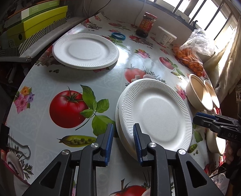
From where this photo was taken, how far away is the white ribbed paper plate at (156, 112)?
Answer: 6.6 inches
From where this photo was taken, how far away is the point at (140, 24)?
Answer: 14.6 inches
From where this photo was taken, how far away is the point at (116, 117)?
Answer: 5.7 inches
From where this photo was taken, how far away is the point at (143, 49)?
Answer: 12.8 inches
From where this photo was taken, how far away is the point at (161, 76)?
Answer: 10.4 inches
From where this photo was taken, how far away is the point at (65, 67)?
Answer: 7.2 inches
